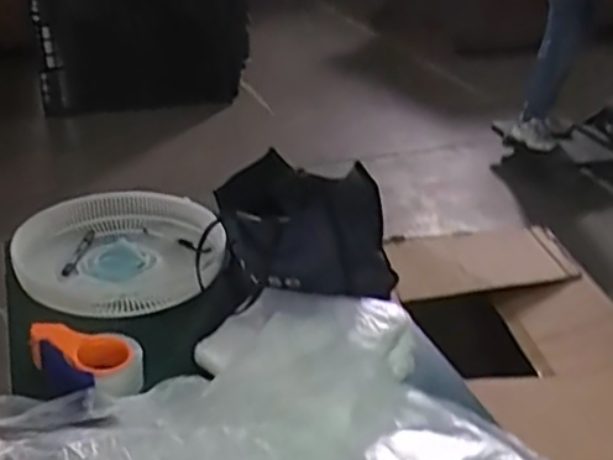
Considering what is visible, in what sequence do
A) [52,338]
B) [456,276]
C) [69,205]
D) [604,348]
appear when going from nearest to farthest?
1. [52,338]
2. [69,205]
3. [604,348]
4. [456,276]

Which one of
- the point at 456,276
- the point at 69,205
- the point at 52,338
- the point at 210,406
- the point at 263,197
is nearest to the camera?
the point at 210,406

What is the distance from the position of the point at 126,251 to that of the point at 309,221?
1.292 feet

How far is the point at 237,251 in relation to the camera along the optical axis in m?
1.225

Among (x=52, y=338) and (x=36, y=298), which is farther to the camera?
(x=36, y=298)

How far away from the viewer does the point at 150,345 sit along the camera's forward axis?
3.784ft

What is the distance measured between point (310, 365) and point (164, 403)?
0.631ft

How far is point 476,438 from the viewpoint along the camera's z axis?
3.149ft

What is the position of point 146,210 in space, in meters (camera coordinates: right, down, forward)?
(-0.304, -0.036, 1.448)

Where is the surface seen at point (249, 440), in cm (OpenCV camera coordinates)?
(-6.6, 24.2, 87.5)

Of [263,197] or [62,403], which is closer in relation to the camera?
[62,403]

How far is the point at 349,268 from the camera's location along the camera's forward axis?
4.076 feet

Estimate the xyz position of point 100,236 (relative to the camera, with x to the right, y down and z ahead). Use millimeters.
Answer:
(-378, 13, 1400)

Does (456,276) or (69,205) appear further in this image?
(456,276)

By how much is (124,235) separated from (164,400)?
0.517m

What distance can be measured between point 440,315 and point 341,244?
2.102ft

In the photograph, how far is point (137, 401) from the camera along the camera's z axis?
96.0cm

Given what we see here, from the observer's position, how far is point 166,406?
95.2 centimetres

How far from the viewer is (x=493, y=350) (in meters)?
1.742

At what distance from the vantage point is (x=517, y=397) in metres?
1.705

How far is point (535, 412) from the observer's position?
169.2 cm

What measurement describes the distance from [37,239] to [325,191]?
52.6cm

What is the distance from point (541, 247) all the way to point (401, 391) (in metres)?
1.017
